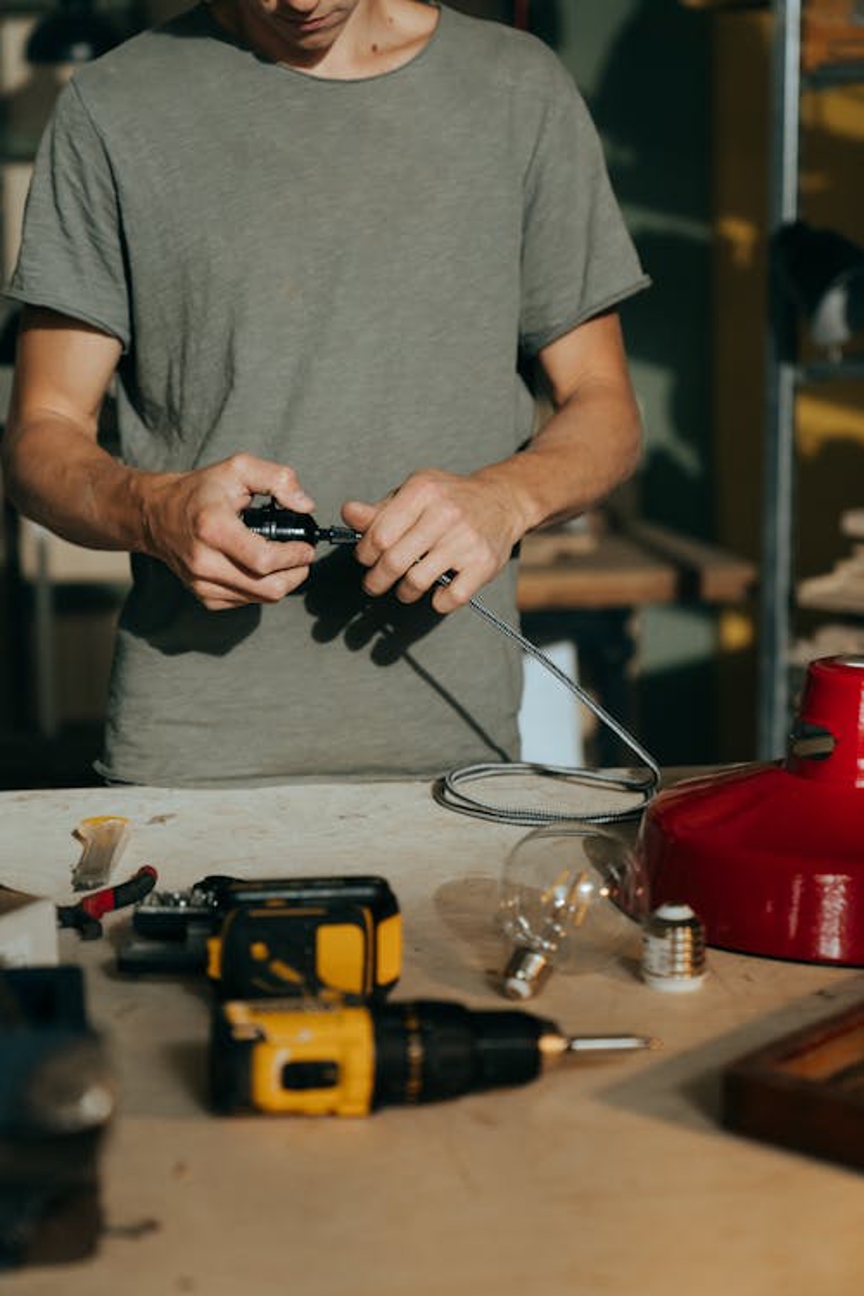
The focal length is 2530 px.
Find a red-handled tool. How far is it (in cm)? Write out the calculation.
Pixel: (106, 902)
Endpoints: (61, 925), (156, 873)
Span in the image = sqrt((156 - 61)^2 + (925 - 873)^2) = 108 px
True span: about 7.0 cm
Depth = focal length * true span / span in the image = 2530 * 7.0 / 108 = 164.0 cm
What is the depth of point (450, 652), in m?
2.13
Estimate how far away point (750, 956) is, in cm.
159.8
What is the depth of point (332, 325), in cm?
207.9
